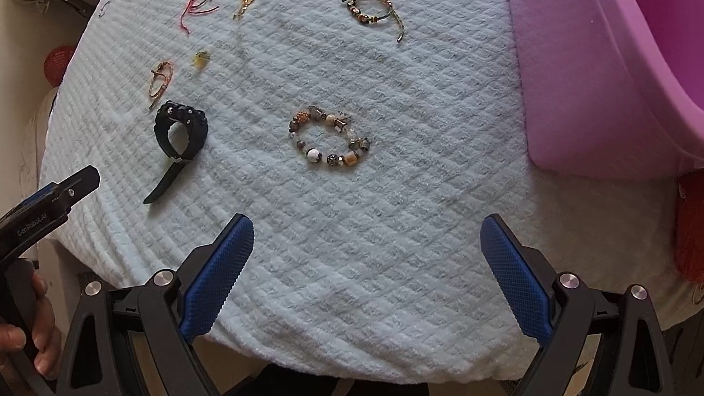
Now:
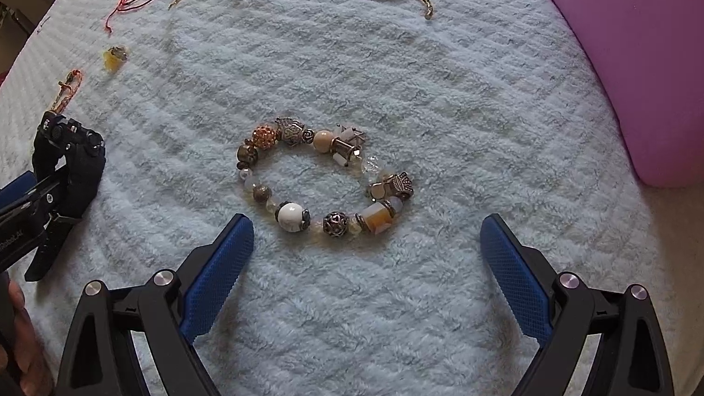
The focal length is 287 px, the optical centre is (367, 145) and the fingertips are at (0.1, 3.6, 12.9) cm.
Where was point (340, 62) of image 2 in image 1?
[342, 74]
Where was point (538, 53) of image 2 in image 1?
[474, 65]
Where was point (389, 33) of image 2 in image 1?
[371, 55]
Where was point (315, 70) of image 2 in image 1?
[329, 78]
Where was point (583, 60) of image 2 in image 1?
[514, 68]
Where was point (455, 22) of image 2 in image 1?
[418, 42]
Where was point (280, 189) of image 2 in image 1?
[309, 142]
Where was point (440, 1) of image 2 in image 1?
[413, 24]
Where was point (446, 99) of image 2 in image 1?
[396, 99]
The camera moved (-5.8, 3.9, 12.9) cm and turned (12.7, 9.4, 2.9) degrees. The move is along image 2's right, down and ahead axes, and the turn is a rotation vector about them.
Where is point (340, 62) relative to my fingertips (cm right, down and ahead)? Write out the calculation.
Match in image 1: (342, 74)
Lens distortion: small
With the camera's turn undone = (342, 74) rotated by (-12.7, -9.4, -2.9) degrees = (293, 141)
Disparity in y = 141 − 62 = 79 px
Pixels from centre = 141 − 145 = -4 px
Depth = (focal length × move down − pixels from centre × move ahead) / disparity = (287 × 3.9 − (-4) × 12.9) / 79 = (1119.3 − (-51.6)) / 79 = 1170.9 / 79 = 14.8 cm
Right of the camera ≈ -1.5 cm
Down from the camera ≈ -4.4 cm
Offset = (right, down, depth) − fingertips = (-1.5, -4.4, 14.8) − (0.1, 3.6, 12.9) = (-1.6, -8.0, 1.9) cm
If I closed now, would that point be between the fingertips? no
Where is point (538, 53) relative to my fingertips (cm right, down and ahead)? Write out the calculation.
Match in image 1: (474, 65)
Lens distortion: too large to triangulate
Depth by eye ≈ 16.1 cm
Right of the camera ≈ 11.5 cm
Down from the camera ≈ -6.2 cm
Offset = (right, down, depth) − fingertips = (11.5, -6.2, 16.1) − (0.1, 3.6, 12.9) = (11.4, -9.8, 3.2) cm
If I closed now, would that point be between the fingertips? no
